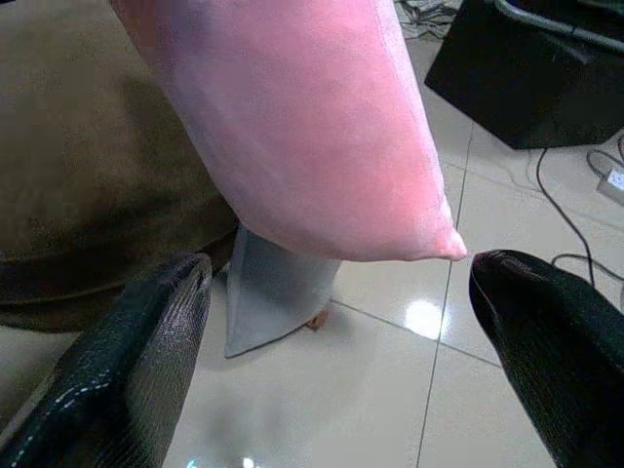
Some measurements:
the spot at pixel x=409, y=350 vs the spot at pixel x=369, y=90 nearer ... the spot at pixel x=369, y=90
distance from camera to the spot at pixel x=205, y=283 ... 10.1 centimeters
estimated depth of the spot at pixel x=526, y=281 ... 7.8 centimeters
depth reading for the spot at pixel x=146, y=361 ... 6.6 centimeters
